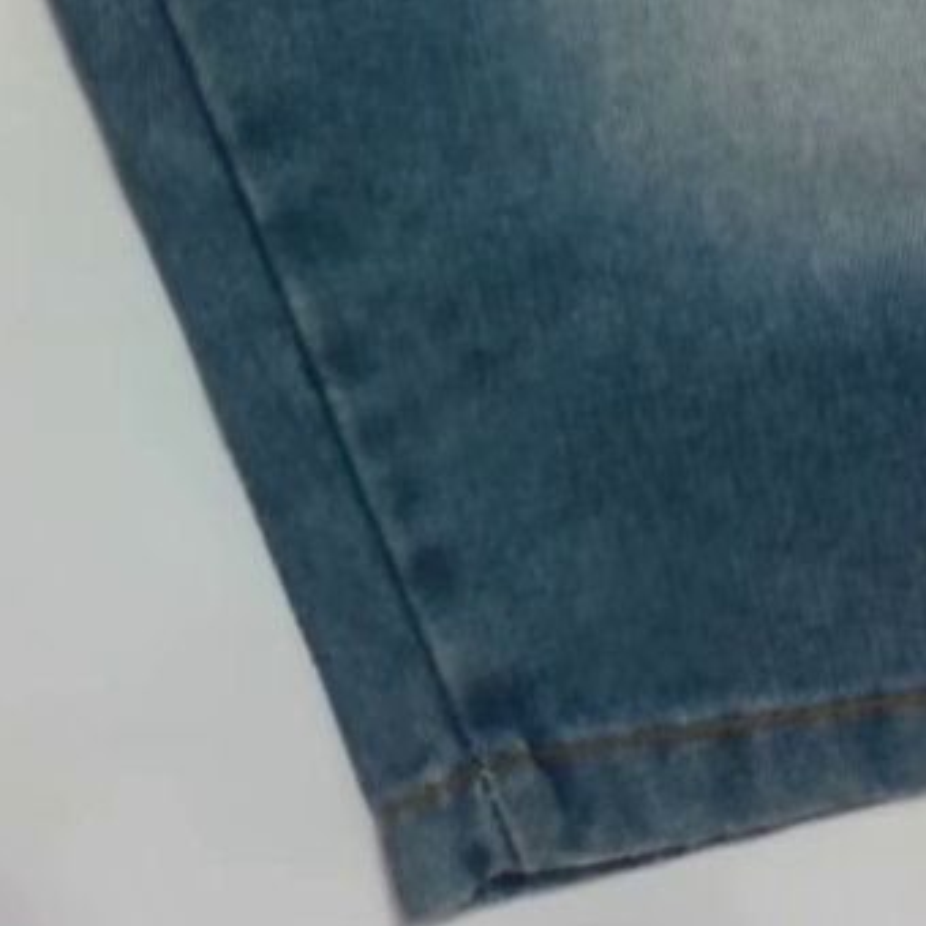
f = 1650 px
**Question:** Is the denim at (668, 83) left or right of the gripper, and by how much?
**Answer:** Right: 4.2 cm.

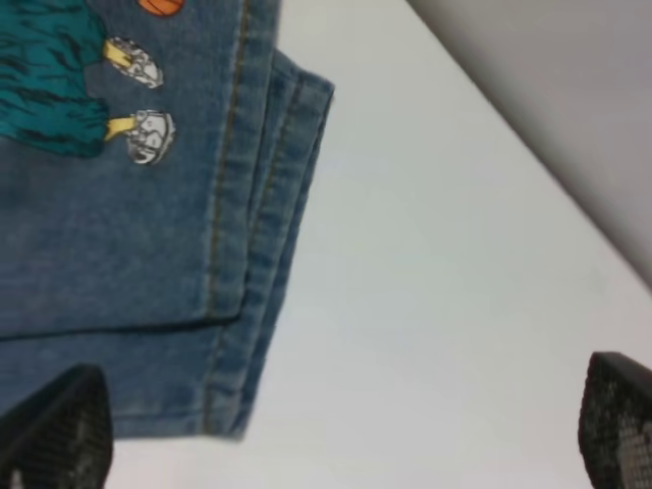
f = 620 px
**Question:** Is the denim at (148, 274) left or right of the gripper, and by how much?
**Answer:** Left: 7.4 cm.

